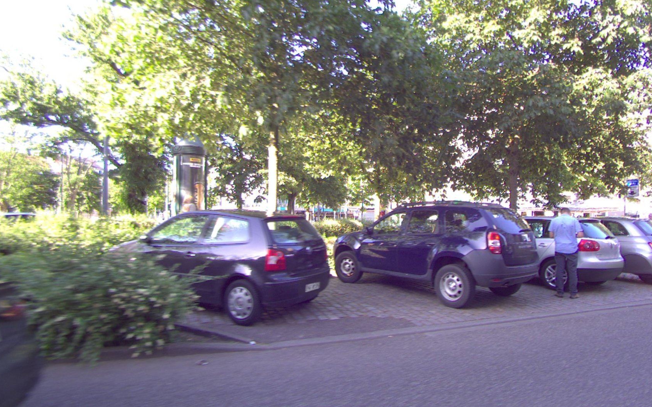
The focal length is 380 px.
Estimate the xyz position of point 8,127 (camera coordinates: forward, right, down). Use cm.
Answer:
(5173, -4120, -942)

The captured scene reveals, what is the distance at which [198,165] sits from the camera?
17.9 meters

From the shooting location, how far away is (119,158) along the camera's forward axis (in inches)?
1464

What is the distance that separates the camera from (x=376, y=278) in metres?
8.27

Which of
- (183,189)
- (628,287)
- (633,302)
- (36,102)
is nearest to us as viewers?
(633,302)

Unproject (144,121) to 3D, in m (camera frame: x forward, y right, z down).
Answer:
(9.39, -4.36, -1.89)

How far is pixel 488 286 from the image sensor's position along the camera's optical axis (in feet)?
23.3

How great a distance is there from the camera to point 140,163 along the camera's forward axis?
118 ft

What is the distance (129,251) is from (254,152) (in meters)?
16.2

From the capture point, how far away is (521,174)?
48.6 ft

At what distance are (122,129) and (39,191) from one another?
78.6 m

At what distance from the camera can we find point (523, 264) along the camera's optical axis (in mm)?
5818

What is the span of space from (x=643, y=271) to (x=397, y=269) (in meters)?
6.27

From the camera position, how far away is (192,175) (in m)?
17.6

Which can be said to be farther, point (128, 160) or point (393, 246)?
point (128, 160)

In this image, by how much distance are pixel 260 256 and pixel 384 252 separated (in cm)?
302

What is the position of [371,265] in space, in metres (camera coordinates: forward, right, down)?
(7.51, 0.91, 1.20)

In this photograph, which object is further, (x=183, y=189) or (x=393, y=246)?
(x=183, y=189)

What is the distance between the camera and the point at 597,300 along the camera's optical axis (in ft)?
21.1

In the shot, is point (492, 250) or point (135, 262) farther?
point (492, 250)

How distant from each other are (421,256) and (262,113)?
365 cm

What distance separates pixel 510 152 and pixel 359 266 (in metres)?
7.41

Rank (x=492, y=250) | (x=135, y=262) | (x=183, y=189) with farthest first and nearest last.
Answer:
(x=183, y=189), (x=492, y=250), (x=135, y=262)
